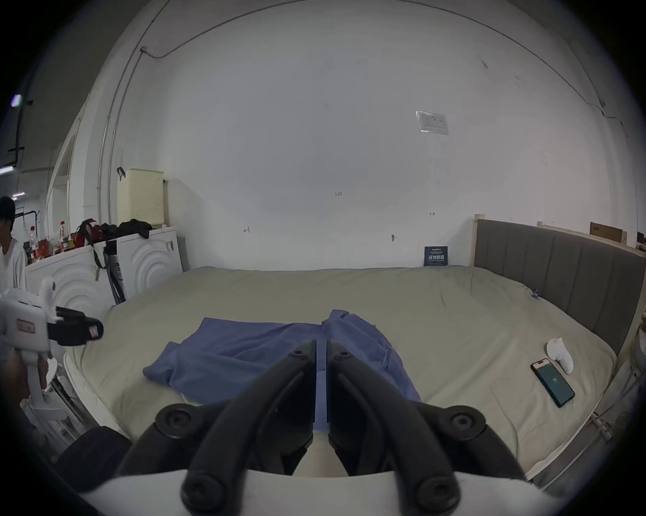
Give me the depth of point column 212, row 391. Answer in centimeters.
about 31.2 centimetres
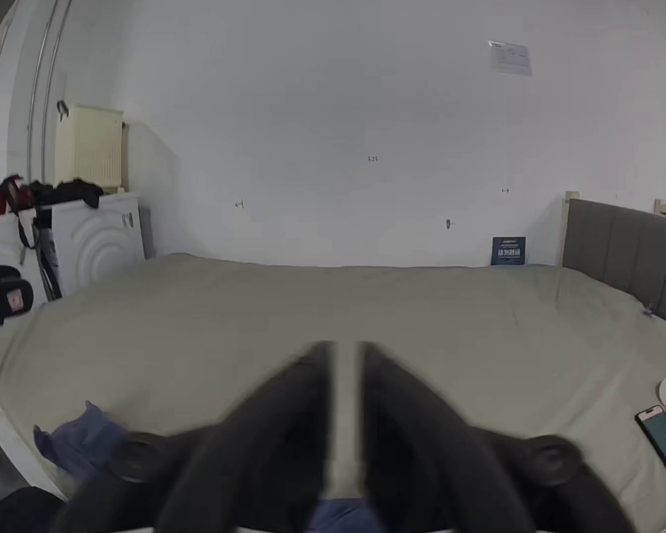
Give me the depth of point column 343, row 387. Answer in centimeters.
about 50.2 centimetres
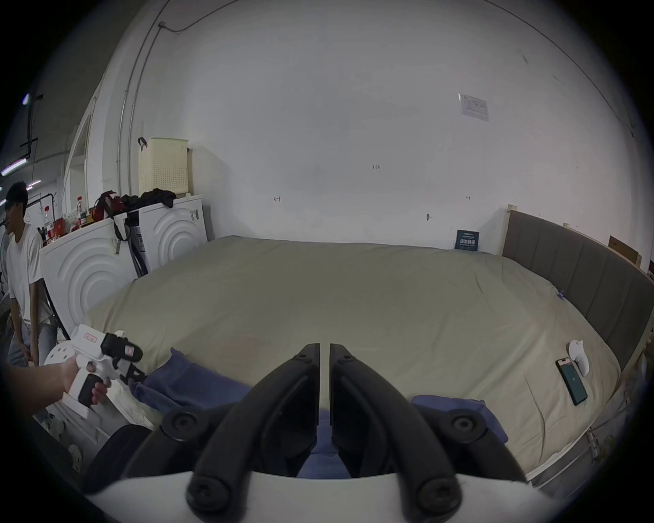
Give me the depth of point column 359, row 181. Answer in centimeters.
about 109.4 centimetres
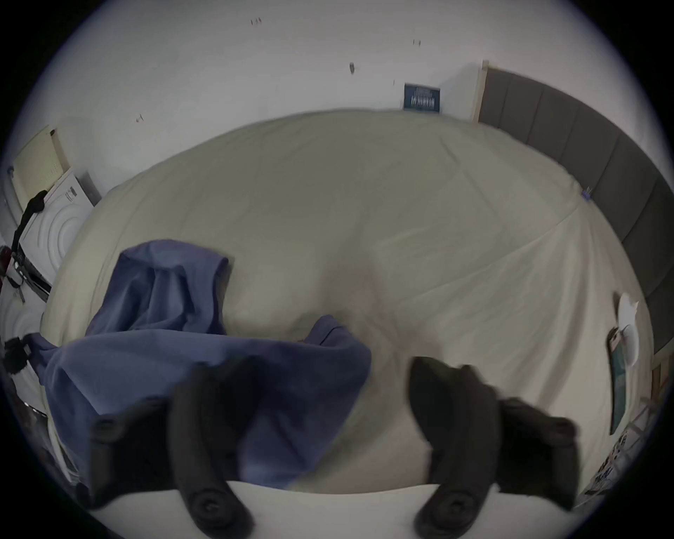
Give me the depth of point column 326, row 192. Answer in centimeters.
about 22.6 centimetres
